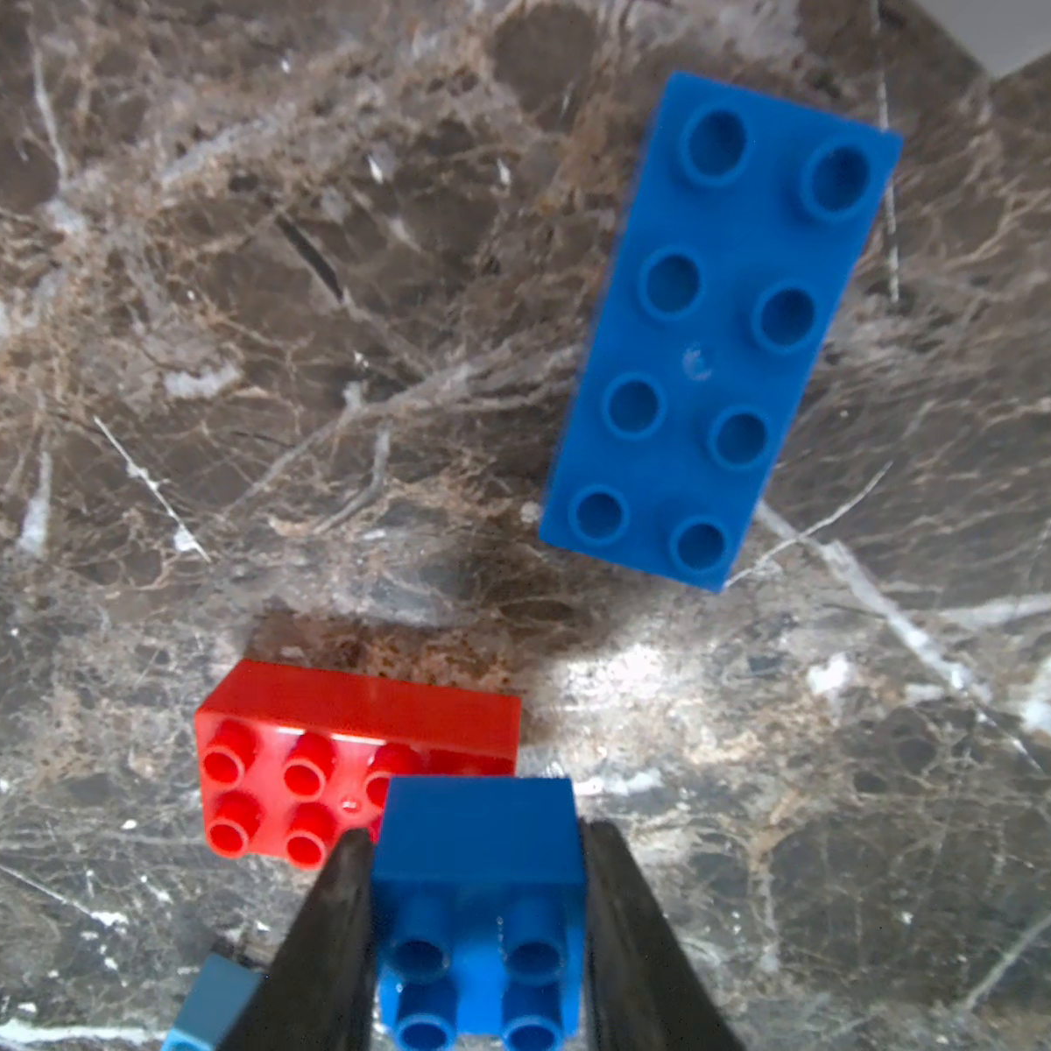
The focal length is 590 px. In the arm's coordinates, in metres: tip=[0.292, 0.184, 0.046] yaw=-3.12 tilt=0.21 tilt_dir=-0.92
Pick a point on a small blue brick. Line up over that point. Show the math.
Small blue brick: pixel (477, 945)
Where the gripper would land: (483, 859)
Error right in the image ≈ 0.001 m
Error up in the image ≈ -0.004 m
Image right, in the arm's axes = (cos(yaw), sin(yaw)) = (cos(-3.12), sin(-3.12)) = (-1.000, -0.022)
Image up, in the arm's axes = (-sin(yaw), cos(yaw)) = (0.022, -1.000)
Move = error right * image right + error up * image up = 0.001 * (-1.000, -0.022) + (-0.004) * (0.022, -1.000) = (-0.001, 0.004) m
New position = tip + move = (0.292, 0.184) + (-0.001, 0.004) = (0.291, 0.188) m
Distance to move = sqrt((-0.001)^2 + 0.004^2) = 0.004 m
Lined up before the move (within 0.02 m)? 0.004 < 0.02, so yes
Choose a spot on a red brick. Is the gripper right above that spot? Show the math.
Red brick: pixel (297, 783)
Where the gripper would land: (483, 859)
Error right in the image ≈ -0.039 m
Error up in the image ≈ -0.004 m
Image right, in the arm's axes = (cos(yaw), sin(yaw)) = (cos(-3.12), sin(-3.12)) = (-1.000, -0.022)
Image up, in the arm's axes = (-sin(yaw), cos(yaw)) = (0.022, -1.000)
Move = error right * image right + error up * image up = -0.039 * (-1.000, -0.022) + (-0.004) * (0.022, -1.000) = (0.039, 0.005) m
New position = tip + move = (0.292, 0.184) + (0.039, 0.005) = (0.331, 0.189) m
Distance to move = sqrt(0.039^2 + 0.005^2) = 0.039 m
Lined up (within 0.02 m)? 0.039 >= 0.02, so no
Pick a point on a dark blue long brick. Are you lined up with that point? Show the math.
Dark blue long brick: pixel (719, 336)
Where the gripper would land: (483, 859)
Error right in the image ≈ 0.032 m
Error up in the image ≈ 0.075 m
Image right, in the arm's axes = (cos(yaw), sin(yaw)) = (cos(-3.12), sin(-3.12)) = (-1.000, -0.022)
Image up, in the arm's axes = (-sin(yaw), cos(yaw)) = (0.022, -1.000)
Move = error right * image right + error up * image up = 0.032 * (-1.000, -0.022) + 0.075 * (0.022, -1.000) = (-0.030, -0.076) m
New position = tip + move = (0.292, 0.184) + (-0.030, -0.076) = (0.262, 0.108) m
Distance to move = sqrt((-0.030)^2 + (-0.076)^2) = 0.082 m
Lined up (within 0.02 m)? 0.082 >= 0.02, so no
